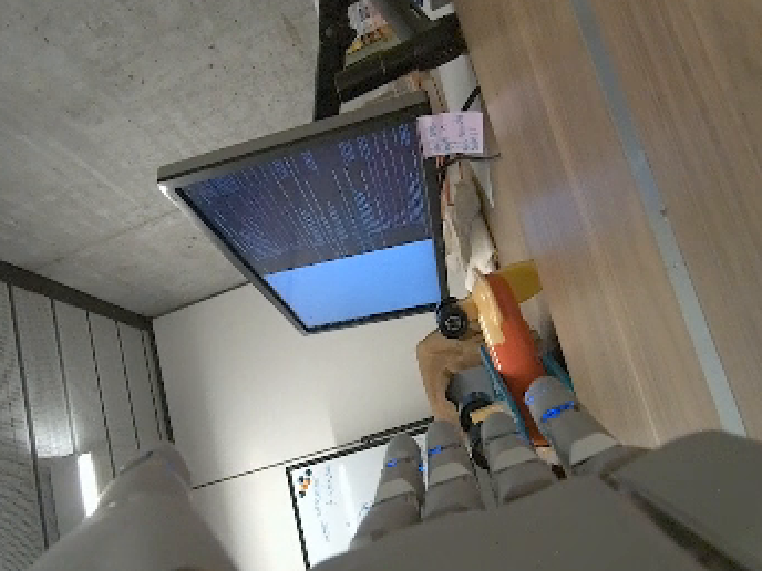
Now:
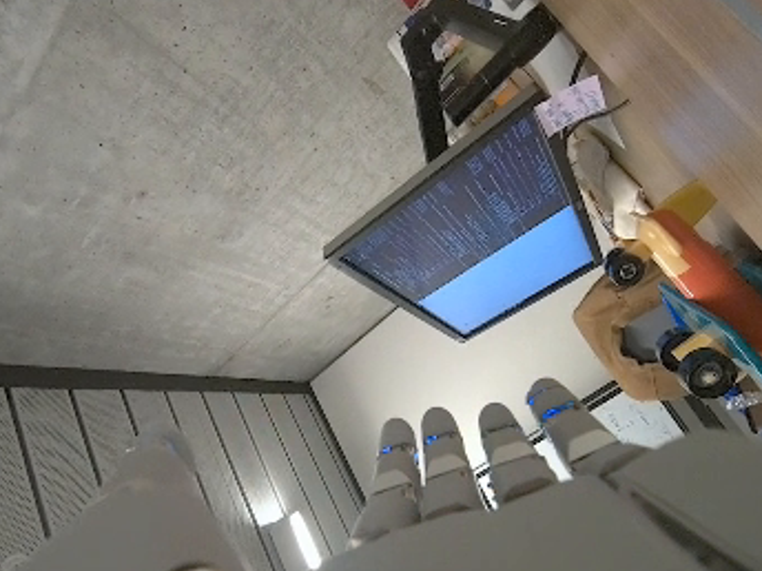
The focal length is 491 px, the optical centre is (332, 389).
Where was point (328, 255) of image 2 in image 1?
[164, 179]
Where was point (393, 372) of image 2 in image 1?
[239, 340]
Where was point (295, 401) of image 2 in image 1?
[129, 334]
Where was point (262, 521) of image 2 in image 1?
[44, 452]
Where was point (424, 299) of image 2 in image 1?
[270, 276]
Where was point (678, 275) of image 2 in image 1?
[494, 344]
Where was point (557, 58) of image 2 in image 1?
[460, 80]
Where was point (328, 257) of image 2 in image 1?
[163, 182]
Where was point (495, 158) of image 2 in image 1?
[368, 153]
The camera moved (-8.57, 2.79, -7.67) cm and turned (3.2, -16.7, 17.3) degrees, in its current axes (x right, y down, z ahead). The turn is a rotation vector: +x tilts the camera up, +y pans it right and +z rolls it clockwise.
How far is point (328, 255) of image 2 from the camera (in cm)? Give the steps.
Same point in image 1: (164, 179)
Lens distortion: small, but non-square pixels can throw off triangulation
Depth by eye ≈ 79.7 cm
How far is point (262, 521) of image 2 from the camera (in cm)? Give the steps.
Same point in image 1: (44, 452)
Lens distortion: small, but non-square pixels can throw off triangulation
Depth by eye ≈ 203.3 cm
